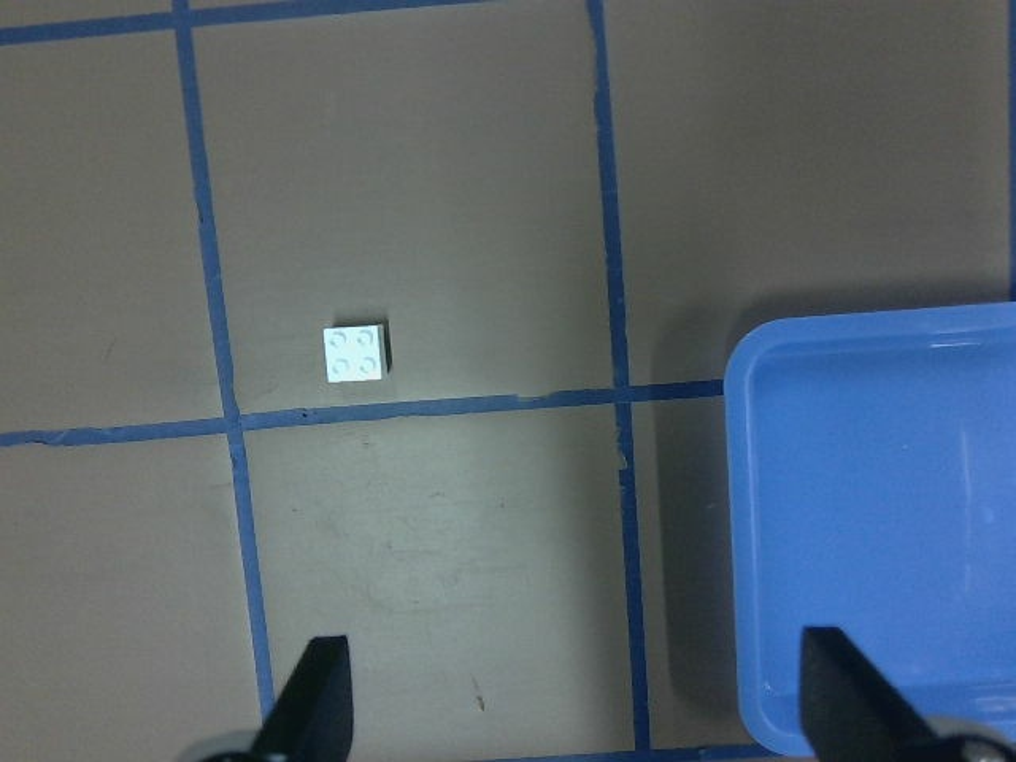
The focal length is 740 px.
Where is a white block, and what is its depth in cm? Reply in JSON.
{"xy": [354, 348], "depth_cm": 43.3}
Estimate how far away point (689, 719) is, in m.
0.476
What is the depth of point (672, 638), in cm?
47.0
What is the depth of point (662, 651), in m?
0.471
